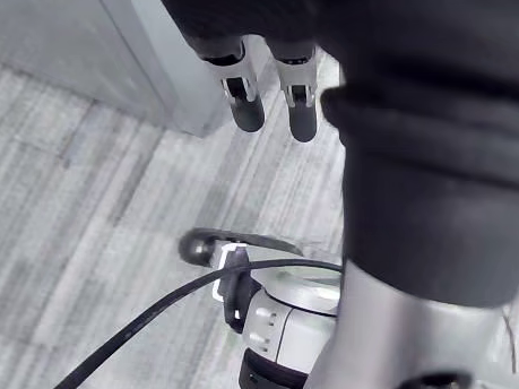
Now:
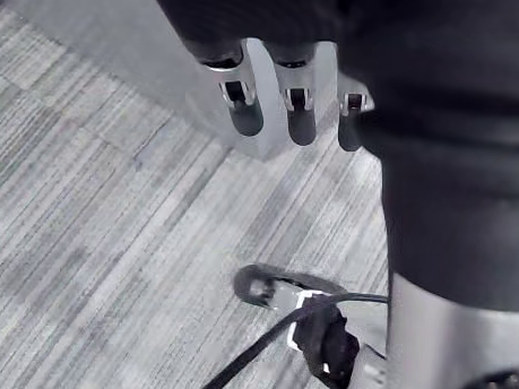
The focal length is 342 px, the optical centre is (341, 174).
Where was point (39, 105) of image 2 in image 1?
out of view
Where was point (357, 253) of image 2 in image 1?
[320, 213]
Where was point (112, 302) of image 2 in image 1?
[70, 311]
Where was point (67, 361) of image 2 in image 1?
[32, 378]
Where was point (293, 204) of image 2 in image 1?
[243, 176]
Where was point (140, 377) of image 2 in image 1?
[115, 379]
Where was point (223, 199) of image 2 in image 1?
[168, 183]
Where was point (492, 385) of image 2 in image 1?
moved
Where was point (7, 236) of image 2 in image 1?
out of view
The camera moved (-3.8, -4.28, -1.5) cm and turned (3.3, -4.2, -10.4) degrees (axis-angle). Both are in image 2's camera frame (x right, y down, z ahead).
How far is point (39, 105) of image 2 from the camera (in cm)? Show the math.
Same point in image 1: out of view, so can't triangulate
Depth by eye ≈ 57.4 cm
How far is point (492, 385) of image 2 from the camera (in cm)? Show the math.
Same point in image 1: it moved, so can't triangulate
Depth by eye ≈ 12.7 cm
